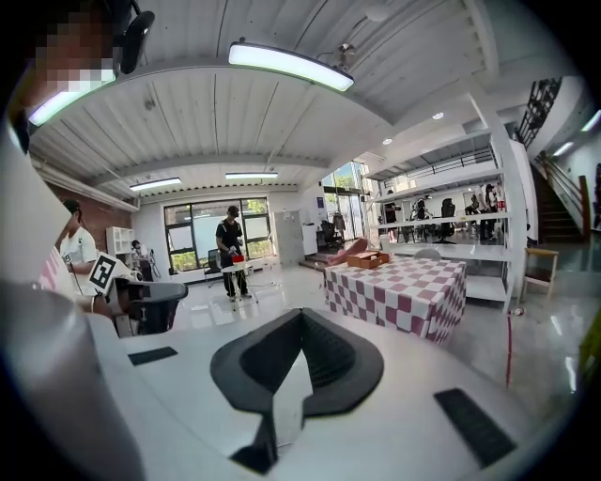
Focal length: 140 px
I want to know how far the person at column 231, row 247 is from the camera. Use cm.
236.5 cm
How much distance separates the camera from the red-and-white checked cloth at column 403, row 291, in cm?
51.7 cm
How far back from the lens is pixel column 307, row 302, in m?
2.150 m
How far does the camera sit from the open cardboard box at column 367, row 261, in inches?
36.2 in
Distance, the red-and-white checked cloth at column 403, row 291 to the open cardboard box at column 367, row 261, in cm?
40.9 cm
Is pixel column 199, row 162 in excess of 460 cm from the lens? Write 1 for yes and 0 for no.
0
